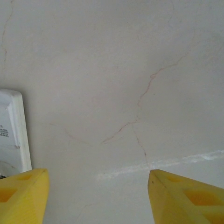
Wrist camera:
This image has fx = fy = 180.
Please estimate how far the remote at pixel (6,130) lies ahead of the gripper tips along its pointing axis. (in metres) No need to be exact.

0.11 metres.

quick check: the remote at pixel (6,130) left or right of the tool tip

Left.

